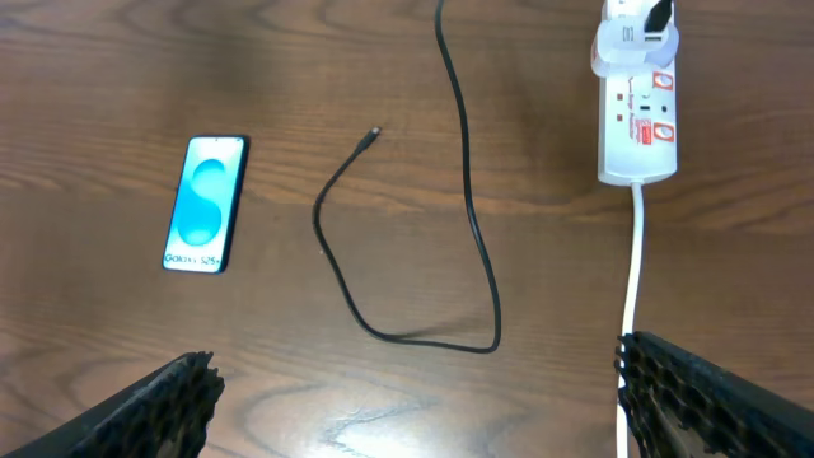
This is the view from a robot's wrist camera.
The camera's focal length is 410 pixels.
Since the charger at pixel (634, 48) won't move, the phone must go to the right in the image to meet it.
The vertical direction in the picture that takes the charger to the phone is down.
